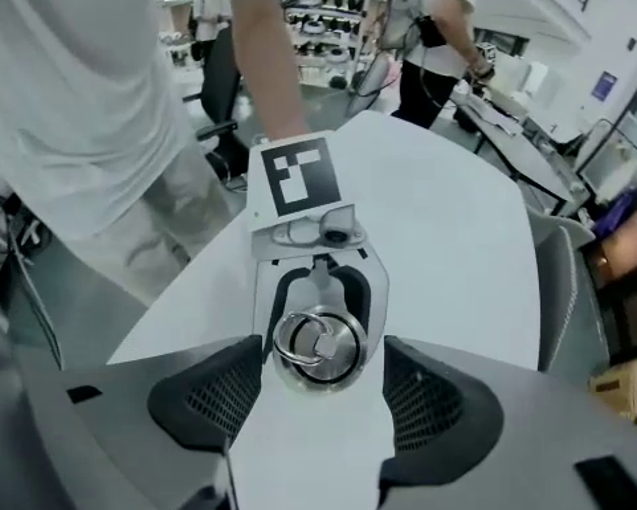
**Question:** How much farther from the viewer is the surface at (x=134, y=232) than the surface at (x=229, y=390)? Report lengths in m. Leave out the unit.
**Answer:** 0.241

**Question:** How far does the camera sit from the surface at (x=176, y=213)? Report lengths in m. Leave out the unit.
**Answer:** 0.406

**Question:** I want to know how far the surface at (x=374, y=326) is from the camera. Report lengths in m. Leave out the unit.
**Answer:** 0.165

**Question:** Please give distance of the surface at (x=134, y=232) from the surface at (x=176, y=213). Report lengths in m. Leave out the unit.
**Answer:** 0.114

